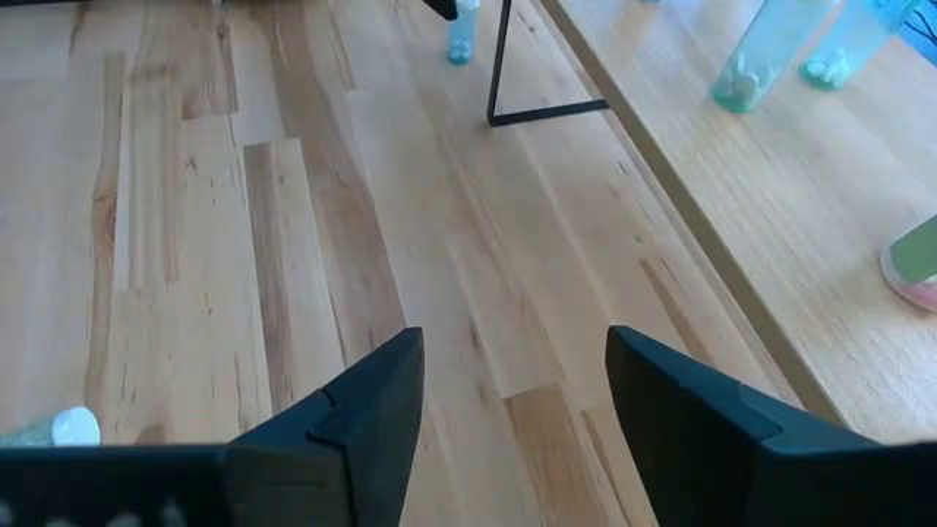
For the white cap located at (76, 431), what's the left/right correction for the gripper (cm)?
21.8 cm left, roughly.
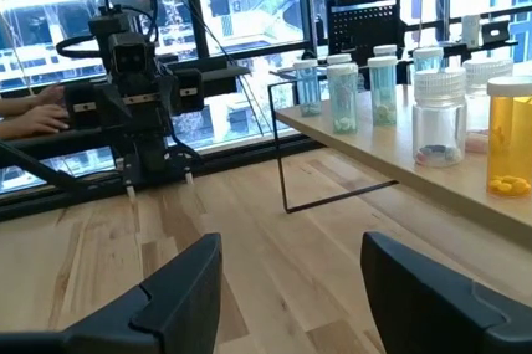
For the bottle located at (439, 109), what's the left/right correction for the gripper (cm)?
10.7 cm right, roughly.
